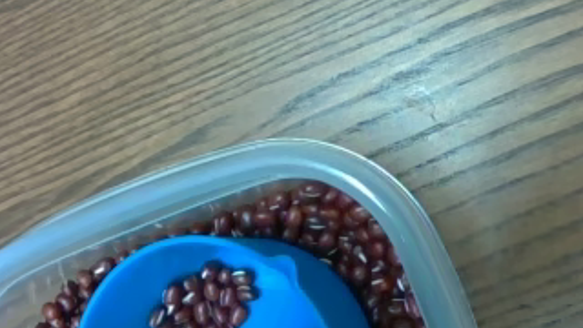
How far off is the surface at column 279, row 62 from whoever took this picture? around 23 cm
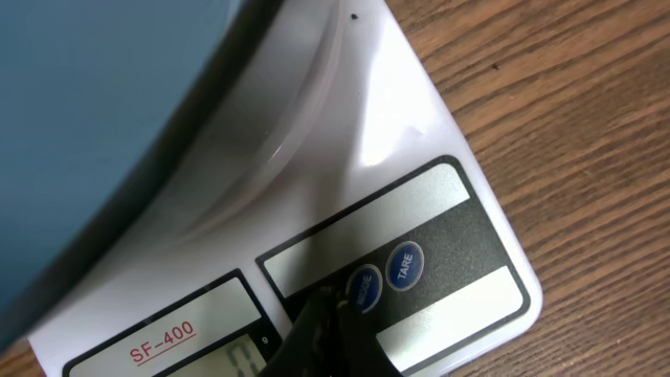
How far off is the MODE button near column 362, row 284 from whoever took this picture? around 11 cm
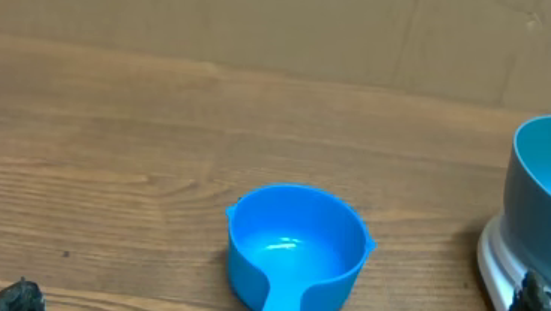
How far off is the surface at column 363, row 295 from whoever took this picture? around 32 cm
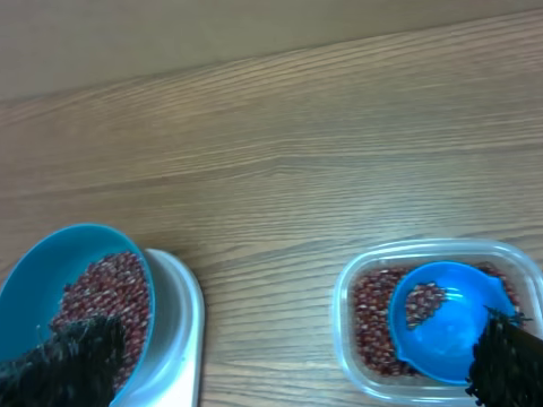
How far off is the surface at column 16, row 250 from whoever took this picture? around 51 cm
